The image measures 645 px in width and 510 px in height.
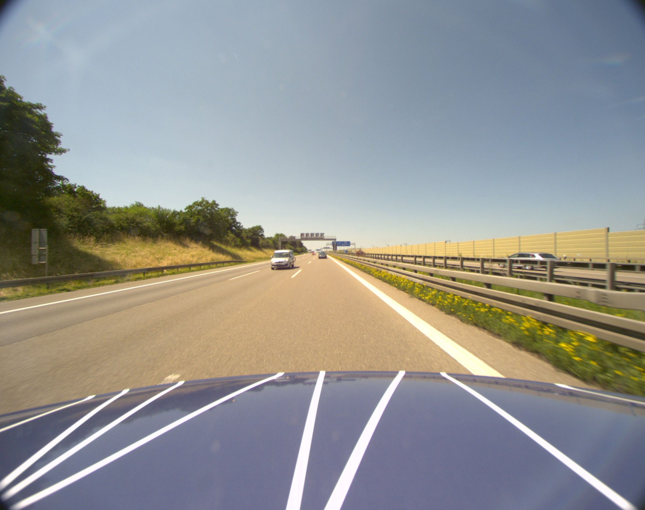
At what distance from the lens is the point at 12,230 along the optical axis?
17263mm

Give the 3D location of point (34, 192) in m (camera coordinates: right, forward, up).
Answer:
(-19.31, 15.72, 4.15)

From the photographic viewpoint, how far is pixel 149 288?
1252 centimetres

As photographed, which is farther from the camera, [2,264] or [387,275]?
[2,264]

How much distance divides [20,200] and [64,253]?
4194 millimetres

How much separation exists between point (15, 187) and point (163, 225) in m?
21.0

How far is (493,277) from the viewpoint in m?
8.44

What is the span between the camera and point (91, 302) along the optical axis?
9.01 m

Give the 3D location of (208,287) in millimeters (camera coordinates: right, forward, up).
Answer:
(-5811, 11961, -1670)

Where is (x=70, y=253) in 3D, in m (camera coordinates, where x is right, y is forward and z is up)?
(-19.33, 18.00, 0.12)

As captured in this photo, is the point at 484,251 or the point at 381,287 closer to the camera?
the point at 381,287

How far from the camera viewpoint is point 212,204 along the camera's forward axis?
4211 cm

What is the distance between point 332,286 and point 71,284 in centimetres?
1622

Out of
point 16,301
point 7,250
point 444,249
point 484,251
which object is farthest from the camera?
point 444,249

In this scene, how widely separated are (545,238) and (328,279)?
105 ft

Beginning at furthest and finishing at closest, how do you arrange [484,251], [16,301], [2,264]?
[484,251], [2,264], [16,301]

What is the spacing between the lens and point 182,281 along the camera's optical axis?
50.4 ft

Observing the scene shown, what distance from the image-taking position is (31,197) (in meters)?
16.8

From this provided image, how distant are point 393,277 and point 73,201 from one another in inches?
1185

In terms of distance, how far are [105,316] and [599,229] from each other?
126 feet

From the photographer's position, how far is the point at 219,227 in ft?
144

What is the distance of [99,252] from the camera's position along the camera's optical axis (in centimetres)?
2089

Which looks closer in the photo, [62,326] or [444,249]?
[62,326]
